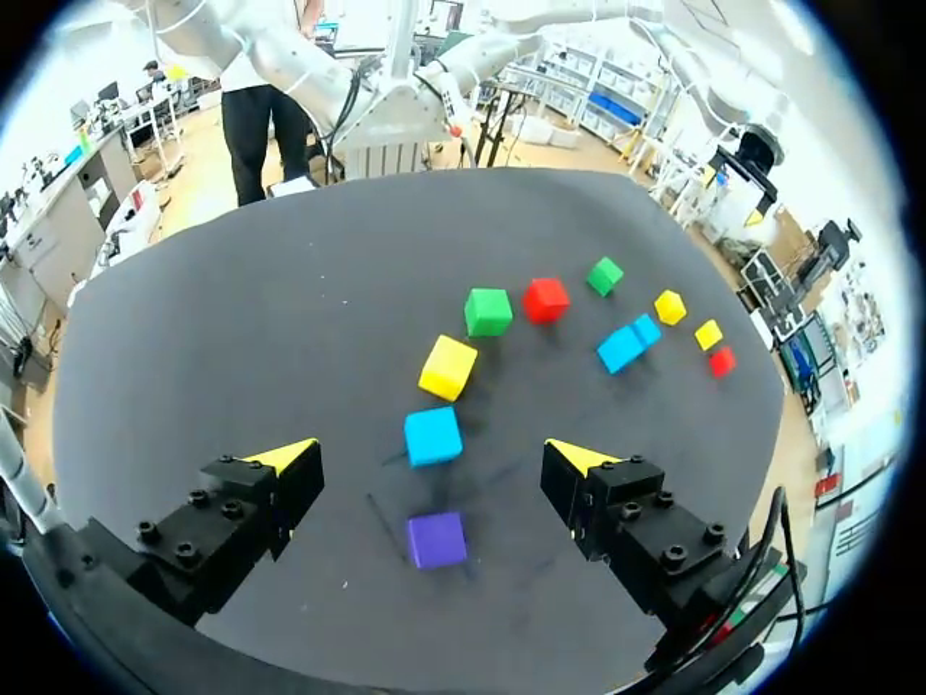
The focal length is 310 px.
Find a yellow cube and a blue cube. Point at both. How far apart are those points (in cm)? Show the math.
Yellow cube: pixel (452, 361), depth ≈ 20.7 cm
Blue cube: pixel (431, 430), depth ≈ 18.0 cm
Offset in the image plane ≈ 4.3 cm
Depth offset = 20.7 - 18.0 = 2.7 cm
Distance = sqrt(offset in the image plane^2 + depth offset^2) = sqrt(4.3^2 + 2.7^2) = 5.1 cm
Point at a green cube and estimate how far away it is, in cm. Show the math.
Location: (486, 312)
Edge pixels: (489, 288), (489, 336)
Span in pixels = 336 - 288 = 48 px
Real span ≈ 4.0 cm
Distance = focal length * real span / span in pixels = 310 * 4.0 / 48 = 25.8 cm
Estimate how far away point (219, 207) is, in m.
1.175
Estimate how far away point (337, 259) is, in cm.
28.3
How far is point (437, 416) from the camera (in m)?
0.184
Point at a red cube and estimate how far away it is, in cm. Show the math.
Location: (544, 297)
Edge pixels: (542, 278), (549, 321)
Span in pixels = sqrt((549 - 542)^2 + (321 - 278)^2) = 44 px
Real span ≈ 4.0 cm
Distance = focal length * real span / span in pixels = 310 * 4.0 / 44 = 28.2 cm
